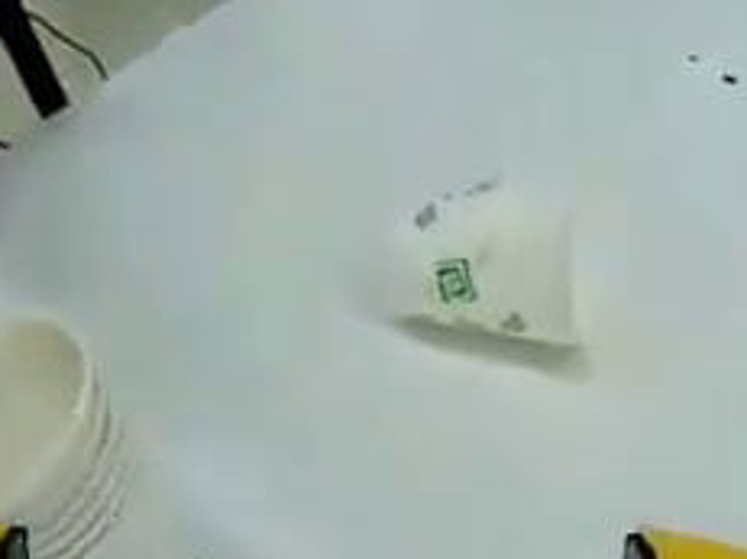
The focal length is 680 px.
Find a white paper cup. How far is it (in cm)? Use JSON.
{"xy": [480, 260], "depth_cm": 24.7}
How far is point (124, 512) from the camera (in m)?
0.167
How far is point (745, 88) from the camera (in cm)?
36.8
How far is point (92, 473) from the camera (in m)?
0.153
